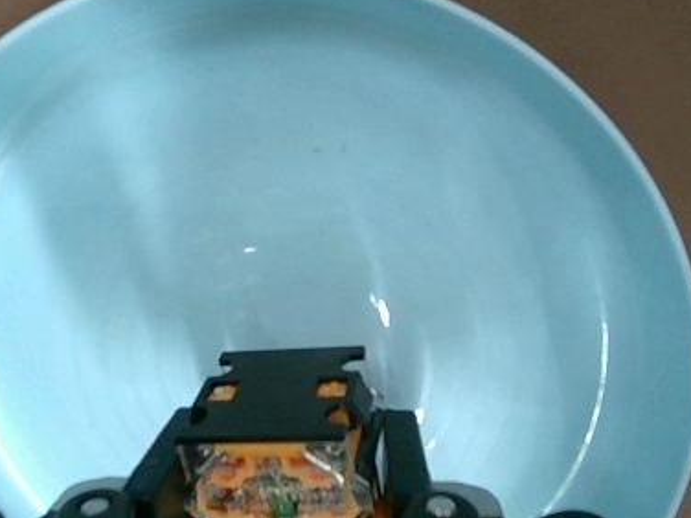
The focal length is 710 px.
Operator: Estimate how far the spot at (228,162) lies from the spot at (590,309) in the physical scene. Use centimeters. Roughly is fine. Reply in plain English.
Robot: That's roughly 9 cm.
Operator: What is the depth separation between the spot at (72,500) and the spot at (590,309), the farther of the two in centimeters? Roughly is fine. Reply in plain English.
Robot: Roughly 4 cm.
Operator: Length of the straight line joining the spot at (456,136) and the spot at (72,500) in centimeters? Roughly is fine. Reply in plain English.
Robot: About 10 cm, straight-line.
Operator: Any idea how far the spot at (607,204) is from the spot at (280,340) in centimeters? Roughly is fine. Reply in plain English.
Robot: I get 8 cm.
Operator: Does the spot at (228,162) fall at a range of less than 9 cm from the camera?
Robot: no
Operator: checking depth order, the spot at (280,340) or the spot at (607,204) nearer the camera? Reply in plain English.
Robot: The spot at (607,204) is nearer the lens.
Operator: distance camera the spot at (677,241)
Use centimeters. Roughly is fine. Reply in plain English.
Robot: Around 14 cm.
